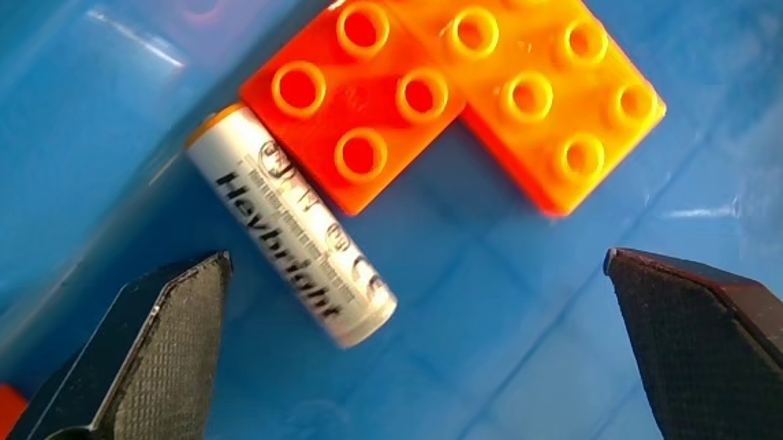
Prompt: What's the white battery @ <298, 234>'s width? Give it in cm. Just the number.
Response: 1.3

